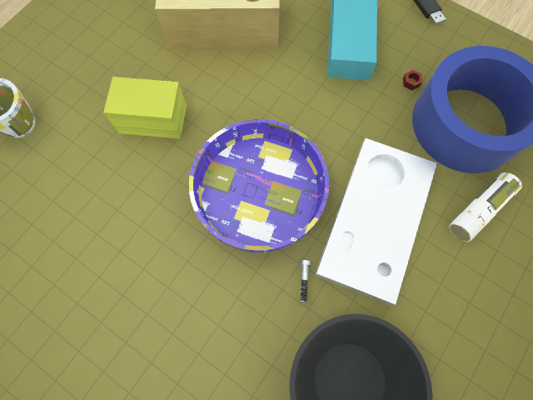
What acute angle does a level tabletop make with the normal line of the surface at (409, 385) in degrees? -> 26 degrees
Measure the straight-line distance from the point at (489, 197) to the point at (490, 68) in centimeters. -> 12.0 cm
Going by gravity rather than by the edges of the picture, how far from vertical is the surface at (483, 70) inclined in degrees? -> 0 degrees
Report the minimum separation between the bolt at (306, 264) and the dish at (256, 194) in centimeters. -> 1.6 cm
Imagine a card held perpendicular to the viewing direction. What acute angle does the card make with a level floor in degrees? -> 18 degrees
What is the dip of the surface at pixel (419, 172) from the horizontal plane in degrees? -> 0 degrees
